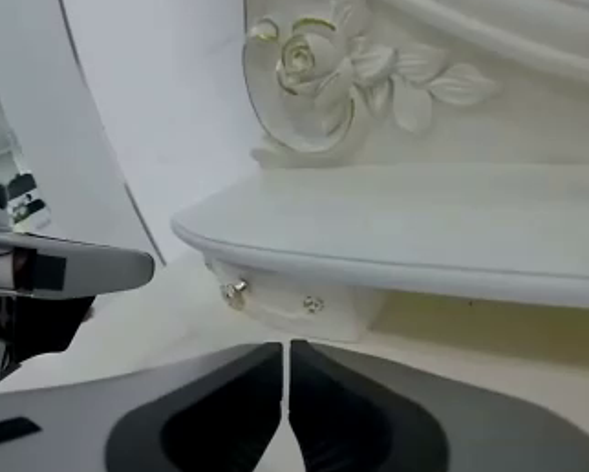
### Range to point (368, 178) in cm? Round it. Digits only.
21

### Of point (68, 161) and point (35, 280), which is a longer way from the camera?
point (68, 161)

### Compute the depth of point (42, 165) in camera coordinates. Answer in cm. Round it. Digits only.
59

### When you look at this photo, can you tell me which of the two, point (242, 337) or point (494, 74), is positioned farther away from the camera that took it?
point (242, 337)

